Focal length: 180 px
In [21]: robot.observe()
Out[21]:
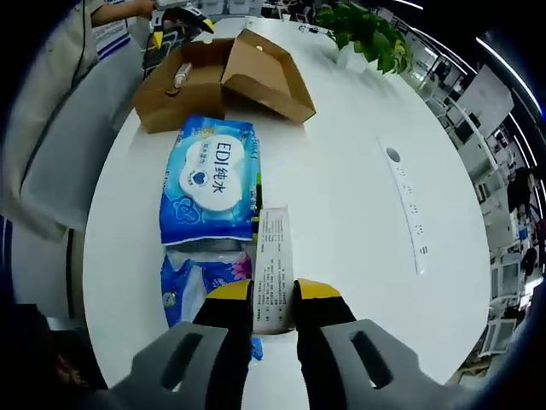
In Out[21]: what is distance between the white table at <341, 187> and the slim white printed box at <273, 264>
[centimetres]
roughly 18.9 centimeters
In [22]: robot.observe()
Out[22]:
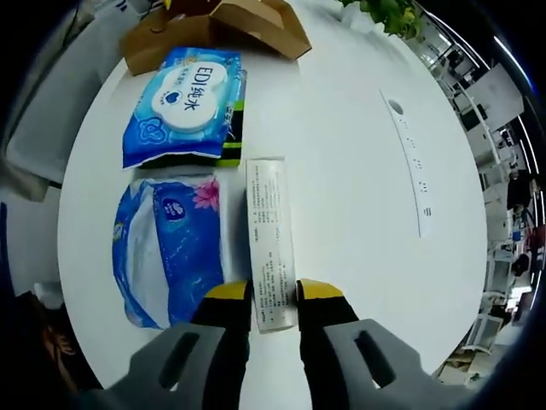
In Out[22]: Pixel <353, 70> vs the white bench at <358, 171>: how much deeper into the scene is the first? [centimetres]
Pixel <353, 70> sits 5.9 centimeters further back.
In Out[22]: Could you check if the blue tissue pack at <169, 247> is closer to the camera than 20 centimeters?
Yes.
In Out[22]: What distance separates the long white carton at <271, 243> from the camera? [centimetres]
Roughly 11.5 centimeters from the viewpoint.
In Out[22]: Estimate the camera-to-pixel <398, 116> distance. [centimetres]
Looks like 25.7 centimeters.
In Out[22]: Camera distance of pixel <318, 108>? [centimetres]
It's 21.8 centimeters away.
